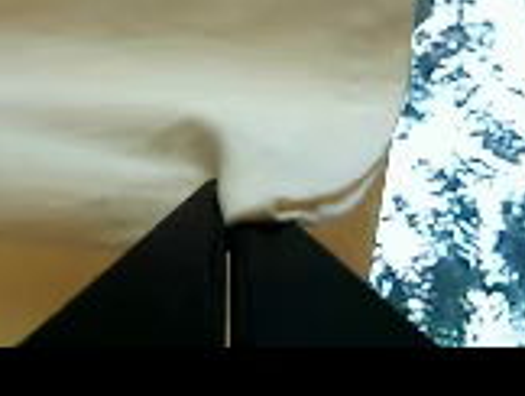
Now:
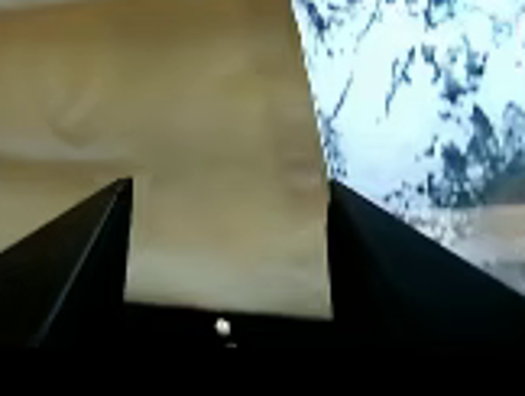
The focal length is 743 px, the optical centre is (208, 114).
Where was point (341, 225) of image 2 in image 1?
on the gripper
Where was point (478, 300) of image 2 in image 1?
on the gripper
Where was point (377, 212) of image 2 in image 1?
on the gripper
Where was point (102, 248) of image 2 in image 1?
on the gripper
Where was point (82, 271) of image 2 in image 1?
on the gripper
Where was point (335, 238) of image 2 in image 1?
on the gripper
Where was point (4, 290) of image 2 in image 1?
on the gripper
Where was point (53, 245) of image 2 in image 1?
on the gripper
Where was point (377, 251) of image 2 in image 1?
on the gripper
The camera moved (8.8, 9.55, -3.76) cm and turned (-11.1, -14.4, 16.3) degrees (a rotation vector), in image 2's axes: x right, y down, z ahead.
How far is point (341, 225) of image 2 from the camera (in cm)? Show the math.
In image 1: it moves with the camera, so can't triangulate
Depth ≈ 14.8 cm
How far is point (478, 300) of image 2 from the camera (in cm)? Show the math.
In image 1: it moves with the camera, so can't triangulate
Depth ≈ 11.0 cm
